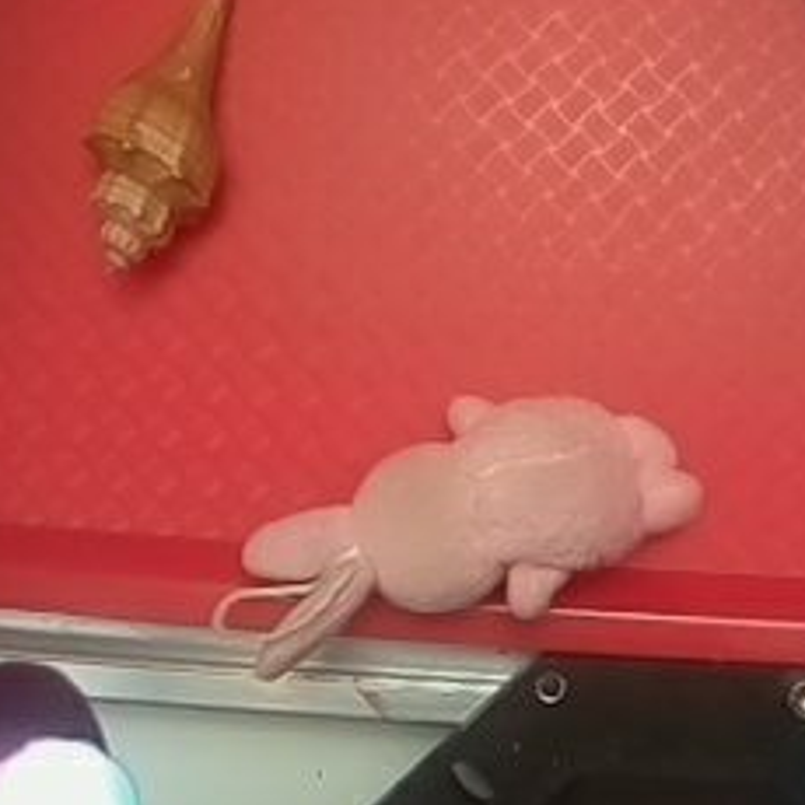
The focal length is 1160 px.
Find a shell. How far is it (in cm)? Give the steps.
Pixel: (152, 141)
Edges: (102, 106), (210, 115)
Size in pixels = sqrt((210 - 102)**2 + (115 - 106)**2) = 108 px
True size ~ 2.5 cm
Distance from the camera = focal length * true size / size in pixels = 1160 * 2.5 / 108 = 26.9 cm
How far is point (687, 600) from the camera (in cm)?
27.6
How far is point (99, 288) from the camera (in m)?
0.296
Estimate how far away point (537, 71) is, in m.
0.298
